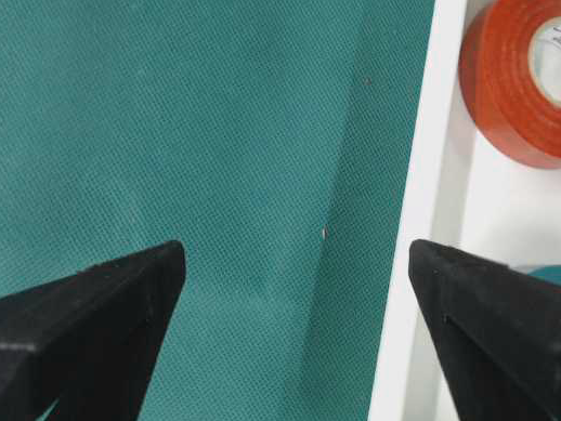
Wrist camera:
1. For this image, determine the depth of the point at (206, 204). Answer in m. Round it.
The depth is 0.24 m.
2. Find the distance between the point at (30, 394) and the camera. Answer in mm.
I'd estimate 87 mm.
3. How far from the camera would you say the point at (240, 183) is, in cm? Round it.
Its depth is about 25 cm.
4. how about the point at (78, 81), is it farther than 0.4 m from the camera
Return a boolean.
false
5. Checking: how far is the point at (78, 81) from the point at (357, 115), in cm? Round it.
They're about 10 cm apart.
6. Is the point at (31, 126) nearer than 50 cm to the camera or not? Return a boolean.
true
